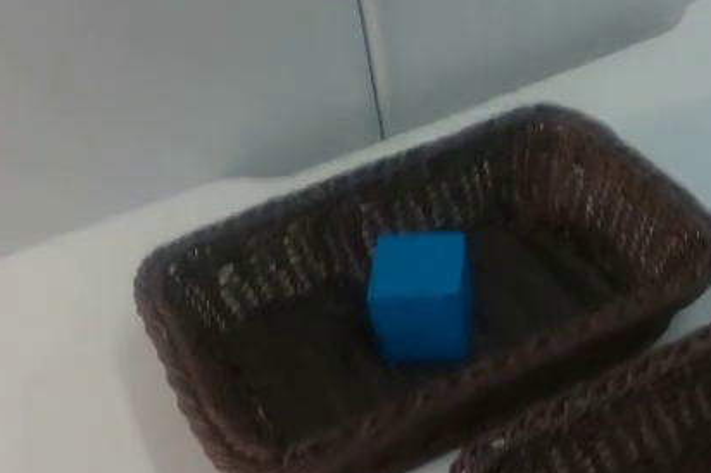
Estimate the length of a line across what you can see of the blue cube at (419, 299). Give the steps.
Physical span ≈ 7.3 cm
Edge pixels: (419, 232), (419, 365)
Span in pixels = 365 - 232 = 133 px
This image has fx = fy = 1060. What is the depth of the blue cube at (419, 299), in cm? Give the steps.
Depth = focal length * physical span / span in pixels = 1060 * 7.3 / 133 = 58.2 cm
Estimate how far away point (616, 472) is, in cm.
51.5
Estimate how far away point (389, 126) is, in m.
0.819
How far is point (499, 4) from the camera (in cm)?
80.8
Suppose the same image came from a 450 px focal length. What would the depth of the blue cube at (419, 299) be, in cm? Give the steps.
Depth = focal length * physical span / span in pixels = 450 * 7.3 / 133 = 24.7 cm
